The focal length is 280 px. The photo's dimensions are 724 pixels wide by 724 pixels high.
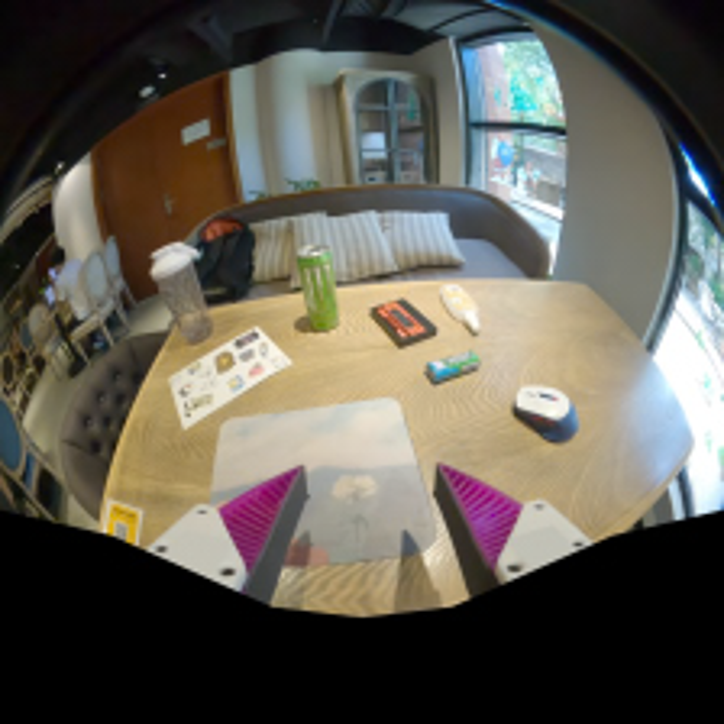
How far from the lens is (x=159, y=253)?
409 millimetres

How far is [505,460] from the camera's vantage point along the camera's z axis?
0.31m

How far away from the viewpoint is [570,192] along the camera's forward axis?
0.91m

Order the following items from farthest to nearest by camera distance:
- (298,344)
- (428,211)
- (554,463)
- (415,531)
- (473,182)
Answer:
(473,182) > (428,211) > (298,344) > (554,463) > (415,531)

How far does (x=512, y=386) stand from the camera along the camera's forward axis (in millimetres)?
395

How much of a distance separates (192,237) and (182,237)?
6.031 ft

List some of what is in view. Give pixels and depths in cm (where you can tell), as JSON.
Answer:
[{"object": "grey mouse mat", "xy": [324, 447], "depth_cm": 34.5}, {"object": "dark red box", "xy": [402, 321], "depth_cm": 50.8}, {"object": "clear jar", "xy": [182, 295]}, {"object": "sofa", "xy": [454, 208], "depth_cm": 133.2}, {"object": "green bottle", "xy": [318, 286], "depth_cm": 46.3}, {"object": "wooden table", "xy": [615, 437]}]

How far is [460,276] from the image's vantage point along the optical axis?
1.10 m

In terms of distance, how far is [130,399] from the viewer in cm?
65.6

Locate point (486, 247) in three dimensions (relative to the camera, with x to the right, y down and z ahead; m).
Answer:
(0.641, -0.590, 1.280)

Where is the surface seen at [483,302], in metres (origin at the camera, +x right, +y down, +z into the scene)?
(0.266, -0.130, 0.575)

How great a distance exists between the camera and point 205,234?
4.329ft

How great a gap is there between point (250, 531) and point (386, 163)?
2781 mm

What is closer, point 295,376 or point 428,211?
point 295,376

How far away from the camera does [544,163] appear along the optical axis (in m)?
1.13

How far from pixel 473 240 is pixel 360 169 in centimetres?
146.5

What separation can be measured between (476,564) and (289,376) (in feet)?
1.35

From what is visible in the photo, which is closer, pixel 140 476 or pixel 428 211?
pixel 140 476
